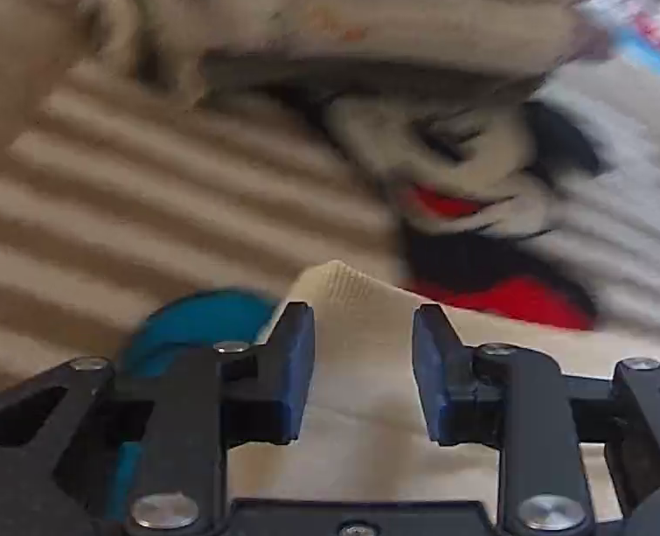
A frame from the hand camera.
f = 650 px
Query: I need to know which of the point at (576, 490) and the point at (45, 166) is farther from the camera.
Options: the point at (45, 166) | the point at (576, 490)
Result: the point at (45, 166)
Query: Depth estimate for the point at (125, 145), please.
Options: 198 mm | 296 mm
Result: 198 mm
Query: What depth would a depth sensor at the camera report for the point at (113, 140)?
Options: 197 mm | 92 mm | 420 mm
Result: 197 mm
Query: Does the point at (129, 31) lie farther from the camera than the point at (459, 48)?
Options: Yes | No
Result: No
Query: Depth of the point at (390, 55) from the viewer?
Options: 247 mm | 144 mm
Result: 247 mm
